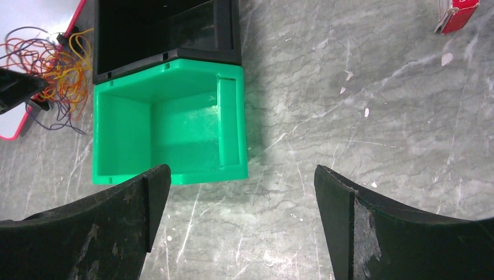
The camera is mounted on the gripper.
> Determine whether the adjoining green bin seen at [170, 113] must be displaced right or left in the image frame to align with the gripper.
Right
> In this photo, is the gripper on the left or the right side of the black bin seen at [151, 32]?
Right
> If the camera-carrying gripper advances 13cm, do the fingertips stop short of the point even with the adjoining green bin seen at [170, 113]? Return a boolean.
True
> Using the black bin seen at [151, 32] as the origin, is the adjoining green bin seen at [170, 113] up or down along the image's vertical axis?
Down
